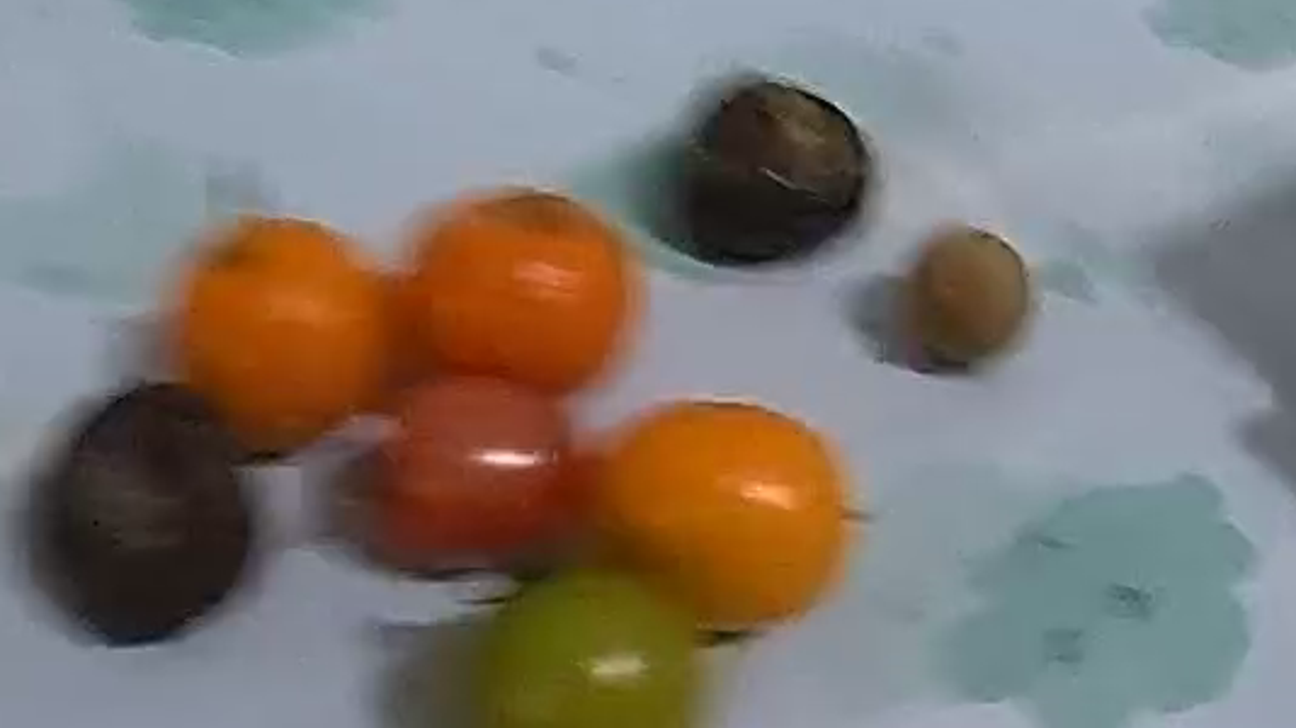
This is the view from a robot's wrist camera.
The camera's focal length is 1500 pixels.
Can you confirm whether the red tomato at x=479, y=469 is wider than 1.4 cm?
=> yep
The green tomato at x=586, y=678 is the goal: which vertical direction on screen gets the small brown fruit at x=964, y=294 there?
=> down
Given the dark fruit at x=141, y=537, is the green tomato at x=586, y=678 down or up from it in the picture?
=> down
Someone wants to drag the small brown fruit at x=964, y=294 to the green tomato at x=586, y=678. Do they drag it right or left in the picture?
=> left
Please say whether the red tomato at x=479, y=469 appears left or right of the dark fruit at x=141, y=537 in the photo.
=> right
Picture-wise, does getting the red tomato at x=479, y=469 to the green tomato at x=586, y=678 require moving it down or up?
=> down
